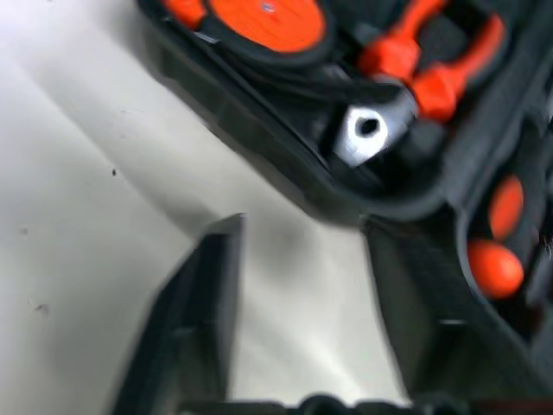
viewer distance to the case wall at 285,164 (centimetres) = 12.4
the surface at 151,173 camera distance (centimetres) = 12.0
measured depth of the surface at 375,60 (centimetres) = 14.0
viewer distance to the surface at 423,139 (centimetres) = 13.2
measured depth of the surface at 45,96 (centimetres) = 11.8
